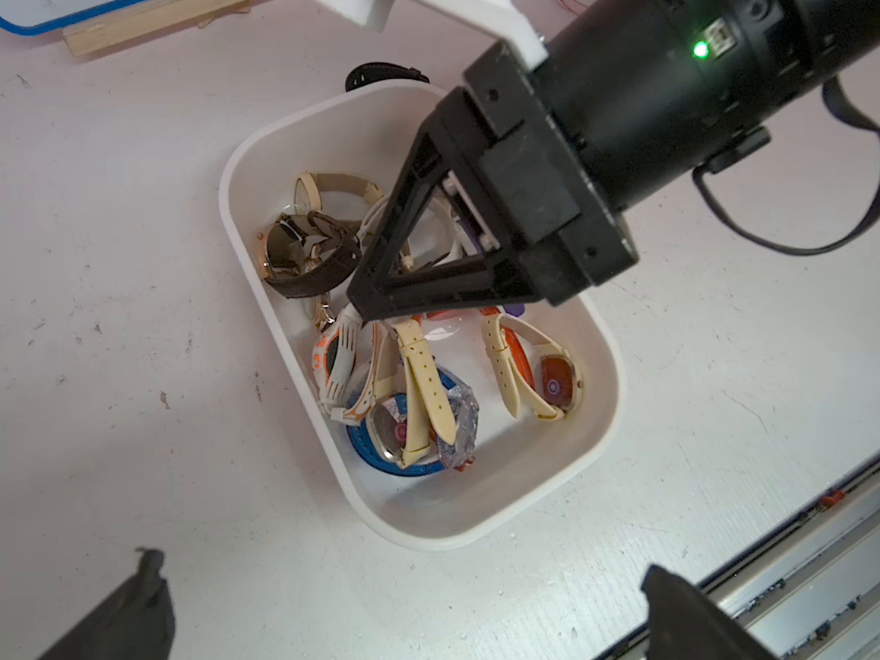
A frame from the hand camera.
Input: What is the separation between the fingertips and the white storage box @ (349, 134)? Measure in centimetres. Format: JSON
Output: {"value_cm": 29.1}
